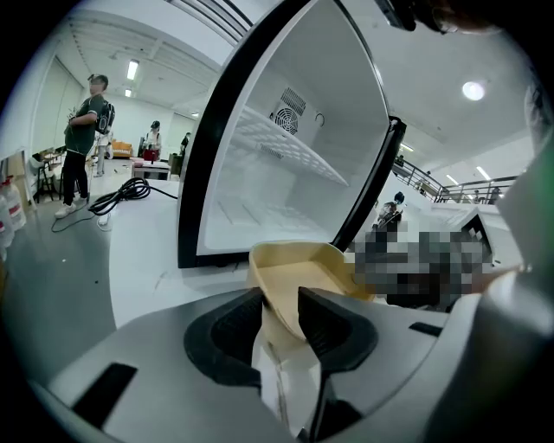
Range to the container seen at (303,269)? -> 168mm
Where in the image can you see a fridge? -> (286,165)
